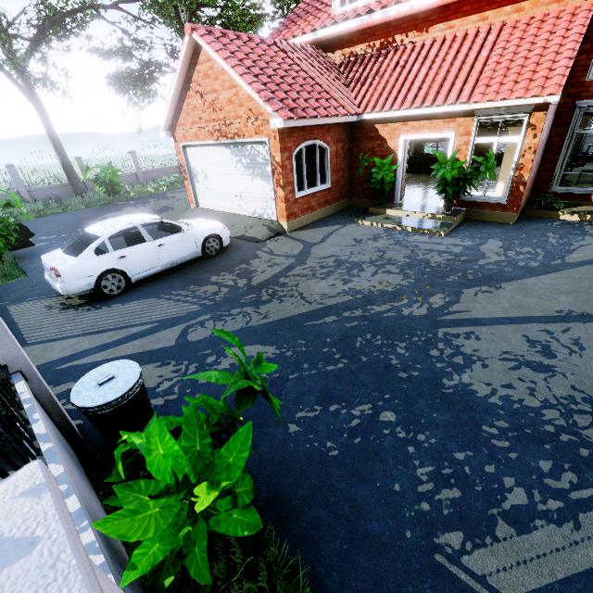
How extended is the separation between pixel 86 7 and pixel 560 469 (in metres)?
23.6

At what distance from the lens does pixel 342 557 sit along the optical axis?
2.47m

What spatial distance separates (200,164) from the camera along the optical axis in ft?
39.2

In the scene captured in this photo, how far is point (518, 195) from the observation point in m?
8.73

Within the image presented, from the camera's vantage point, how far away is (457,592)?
223cm

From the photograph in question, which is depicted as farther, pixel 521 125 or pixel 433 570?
pixel 521 125

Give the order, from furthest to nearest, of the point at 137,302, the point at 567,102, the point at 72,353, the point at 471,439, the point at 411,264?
the point at 567,102 > the point at 411,264 > the point at 137,302 > the point at 72,353 > the point at 471,439

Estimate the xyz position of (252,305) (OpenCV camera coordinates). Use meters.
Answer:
(-0.91, 0.18, 6.12)

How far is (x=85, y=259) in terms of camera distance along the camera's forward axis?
20.8 ft

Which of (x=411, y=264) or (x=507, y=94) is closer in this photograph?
(x=411, y=264)

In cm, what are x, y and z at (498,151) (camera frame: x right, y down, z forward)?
(1559, -1122, 2294)

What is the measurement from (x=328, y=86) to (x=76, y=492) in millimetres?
12643

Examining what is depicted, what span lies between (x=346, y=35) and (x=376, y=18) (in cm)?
177

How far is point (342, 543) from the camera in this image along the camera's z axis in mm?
2547

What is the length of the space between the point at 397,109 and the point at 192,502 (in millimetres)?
11484

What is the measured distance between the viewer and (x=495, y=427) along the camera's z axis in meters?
3.36

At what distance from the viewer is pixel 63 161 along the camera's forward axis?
17.0 metres

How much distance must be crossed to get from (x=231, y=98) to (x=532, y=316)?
32.4ft

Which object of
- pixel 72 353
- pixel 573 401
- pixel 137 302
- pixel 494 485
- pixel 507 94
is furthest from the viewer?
pixel 507 94

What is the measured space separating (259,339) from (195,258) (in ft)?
15.2

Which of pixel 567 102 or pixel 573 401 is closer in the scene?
pixel 573 401

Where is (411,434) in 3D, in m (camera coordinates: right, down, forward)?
(1.31, 1.57, 3.37)

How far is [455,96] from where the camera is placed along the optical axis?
8594 mm
